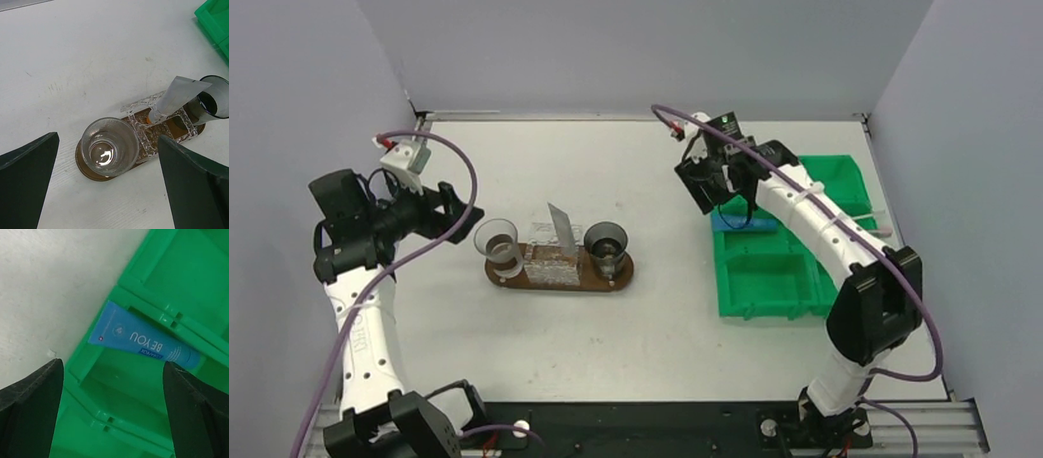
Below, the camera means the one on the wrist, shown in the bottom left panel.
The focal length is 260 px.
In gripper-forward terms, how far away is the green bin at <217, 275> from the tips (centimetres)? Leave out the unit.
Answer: 18.6
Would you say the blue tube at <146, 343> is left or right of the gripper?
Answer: right
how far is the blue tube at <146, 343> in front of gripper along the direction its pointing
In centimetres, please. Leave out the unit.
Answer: 8.7
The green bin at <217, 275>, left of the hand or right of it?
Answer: right
